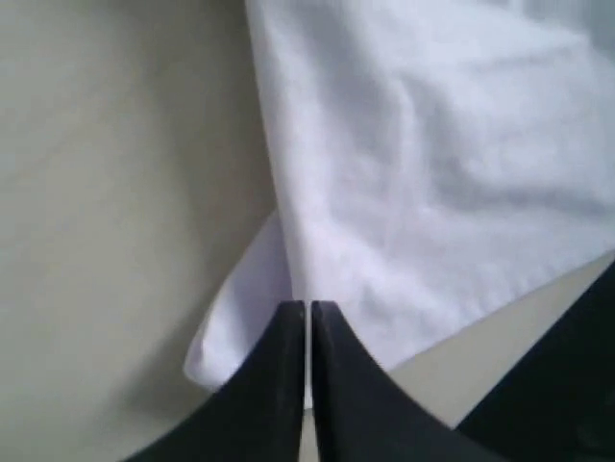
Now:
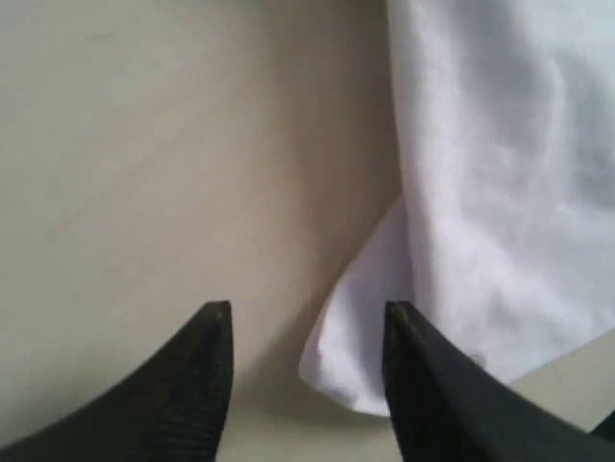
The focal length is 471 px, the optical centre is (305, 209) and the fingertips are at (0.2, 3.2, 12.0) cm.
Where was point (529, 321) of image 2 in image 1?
[401, 315]
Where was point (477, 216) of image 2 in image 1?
[345, 219]
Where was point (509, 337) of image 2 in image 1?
[383, 329]
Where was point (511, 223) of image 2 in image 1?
[379, 226]
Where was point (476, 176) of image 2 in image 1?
[341, 184]
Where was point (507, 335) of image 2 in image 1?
[381, 327]
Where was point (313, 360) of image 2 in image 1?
[197, 359]
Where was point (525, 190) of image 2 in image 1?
[388, 195]
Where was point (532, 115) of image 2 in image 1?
[387, 128]
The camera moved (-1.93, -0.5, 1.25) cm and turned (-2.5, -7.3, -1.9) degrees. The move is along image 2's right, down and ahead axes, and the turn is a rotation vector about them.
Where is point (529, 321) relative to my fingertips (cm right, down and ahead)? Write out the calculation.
Same point in image 1: (401, 315)
Lens distortion: small
With the camera's turn undone = (401, 315) rotated by (2.5, 7.3, 1.9) degrees = (461, 301)
Parallax in x = 461 - 529 = -68 px
Pixels from centre = 461 - 305 = 156 px
Depth = (focal length * move right - pixels from centre * move ahead) / parallax = (471 * (-1.93) - 156 * 1.25) / (-68) = (-909.03 - 195) / (-68) = -1104.03 / (-68) = 16.2 cm
Right of the camera = (x - centre x) * depth / focal length = (529 - 305) * 16.2 / 471 = 7.7 cm
Down from the camera = (y - centre y) * depth / focal length = (321 - 209) * 16.2 / 471 = 3.9 cm
Offset = (right, down, depth) - fingertips = (7.7, 3.9, 16.2) - (0.2, 3.2, 12.0) = (7.5, 0.7, 4.2) cm
Would the fingertips close on that exact spot? no
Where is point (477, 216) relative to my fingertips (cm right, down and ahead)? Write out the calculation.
Same point in image 1: (345, 219)
Lens distortion: small
With the camera's turn undone = (345, 219) rotated by (2.5, 7.3, 1.9) degrees = (406, 201)
Parallax in x = 406 - 477 = -71 px
Pixels from centre = 406 - 305 = 101 px
Depth = (focal length * move right - pixels from centre * move ahead) / parallax = (471 * (-1.93) - 101 * 1.25) / (-71) = (-909.03 - 126.25) / (-71) = -1035.28 / (-71) = 14.6 cm
Right of the camera = (x - centre x) * depth / focal length = (477 - 305) * 14.6 / 471 = 5.3 cm
Down from the camera = (y - centre y) * depth / focal length = (216 - 209) * 14.6 / 471 = 0.2 cm
Offset = (right, down, depth) - fingertips = (5.3, 0.2, 14.6) - (0.2, 3.2, 12.0) = (5.1, -3.0, 2.6) cm
Would the fingertips close on that exact spot? no
